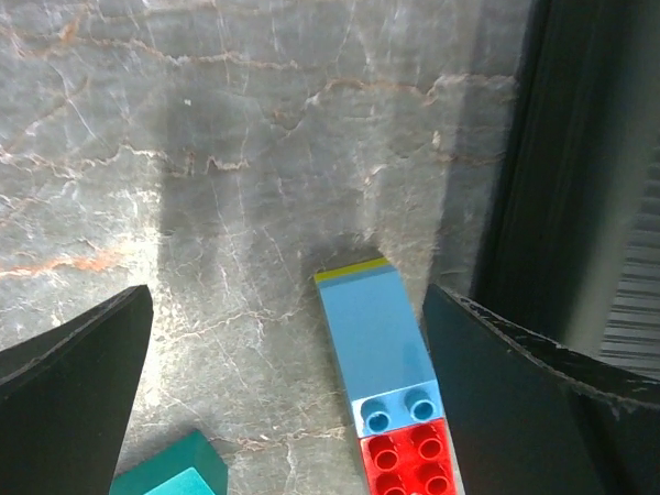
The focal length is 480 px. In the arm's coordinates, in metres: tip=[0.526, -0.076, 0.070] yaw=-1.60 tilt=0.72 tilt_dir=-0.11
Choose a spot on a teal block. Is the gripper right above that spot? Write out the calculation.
Teal block: pixel (184, 473)
Where the gripper would land: (279, 259)
Offset right in the image ≈ -0.041 m
Offset up in the image ≈ -0.084 m
Image right, in the arm's axes = (cos(yaw), sin(yaw)) = (cos(-1.60), sin(-1.60)) = (-0.029, -1.000)
Image up, in the arm's axes = (-sin(yaw), cos(yaw)) = (1.000, -0.029)
Move = offset right × image right + offset up × image up = -0.041 × (-0.029, -1.000) + (-0.084) × (1.000, -0.029) = (-0.083, 0.043) m
New position = tip + move = (0.526, -0.076) + (-0.083, 0.043) = (0.443, -0.033) m
Distance to move = √((-0.083)² + 0.043²) = 0.093 m
Lined up (within 0.02 m)? 0.093 ≥ 0.02, so no
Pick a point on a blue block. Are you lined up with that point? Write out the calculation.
Blue block: pixel (384, 363)
Where the gripper would land: (279, 259)
Offset right in the image ≈ 0.035 m
Offset up in the image ≈ -0.030 m
Image right, in the arm's axes = (cos(yaw), sin(yaw)) = (cos(-1.60), sin(-1.60)) = (-0.029, -1.000)
Image up, in the arm's axes = (-sin(yaw), cos(yaw)) = (1.000, -0.029)
Move = offset right × image right + offset up × image up = 0.035 × (-0.029, -1.000) + (-0.030) × (1.000, -0.029) = (-0.031, -0.034) m
New position = tip + move = (0.526, -0.076) + (-0.031, -0.034) = (0.495, -0.110) m
Distance to move = √((-0.031)² + (-0.034)²) = 0.046 m
Lined up (within 0.02 m)? 0.046 ≥ 0.02, so no
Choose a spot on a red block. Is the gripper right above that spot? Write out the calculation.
Red block: pixel (407, 454)
Where the gripper would land: (279, 259)
Offset right in the image ≈ 0.044 m
Offset up in the image ≈ -0.064 m
Image right, in the arm's axes = (cos(yaw), sin(yaw)) = (cos(-1.60), sin(-1.60)) = (-0.029, -1.000)
Image up, in the arm's axes = (-sin(yaw), cos(yaw)) = (1.000, -0.029)
Move = offset right × image right + offset up × image up = 0.044 × (-0.029, -1.000) + (-0.064) × (1.000, -0.029) = (-0.065, -0.042) m
New position = tip + move = (0.526, -0.076) + (-0.065, -0.042) = (0.461, -0.118) m
Distance to move = √((-0.065)² + (-0.042)²) = 0.077 m
Lined up (within 0.02 m)? 0.077 ≥ 0.02, so no
